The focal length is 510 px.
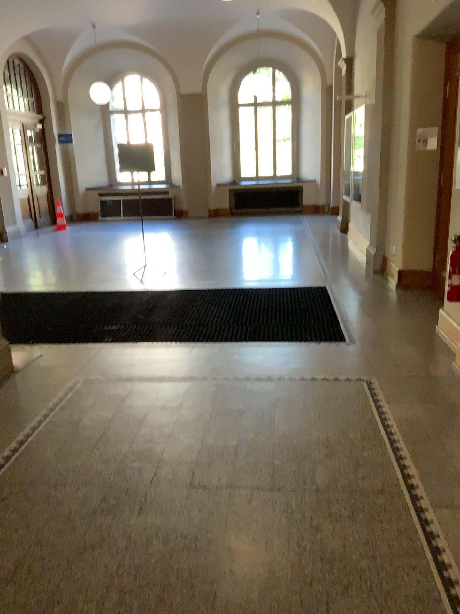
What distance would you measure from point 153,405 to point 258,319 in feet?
5.95

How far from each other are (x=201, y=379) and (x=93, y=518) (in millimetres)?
1489

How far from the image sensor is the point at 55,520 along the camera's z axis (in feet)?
7.42

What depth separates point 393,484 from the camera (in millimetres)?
2408

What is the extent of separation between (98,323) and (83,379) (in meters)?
1.28

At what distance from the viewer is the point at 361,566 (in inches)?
76.7

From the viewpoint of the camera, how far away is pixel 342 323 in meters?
4.66

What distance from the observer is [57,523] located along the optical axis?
2246 millimetres

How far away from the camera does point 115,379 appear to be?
12.1ft

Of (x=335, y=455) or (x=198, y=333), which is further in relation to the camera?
(x=198, y=333)

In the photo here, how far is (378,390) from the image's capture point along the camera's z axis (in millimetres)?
3352

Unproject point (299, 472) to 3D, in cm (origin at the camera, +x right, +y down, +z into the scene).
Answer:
(35, 85, 253)

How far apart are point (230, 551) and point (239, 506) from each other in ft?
0.92

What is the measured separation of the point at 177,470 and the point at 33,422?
41.9 inches

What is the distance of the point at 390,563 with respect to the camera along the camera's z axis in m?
1.95

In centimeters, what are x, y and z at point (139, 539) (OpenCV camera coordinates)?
(-37, 99, 213)

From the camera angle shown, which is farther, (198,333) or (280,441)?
(198,333)

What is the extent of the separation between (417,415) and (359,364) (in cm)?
80

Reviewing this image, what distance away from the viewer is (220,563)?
1.98 meters

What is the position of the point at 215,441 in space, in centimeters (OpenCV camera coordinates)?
(-7, 78, 284)
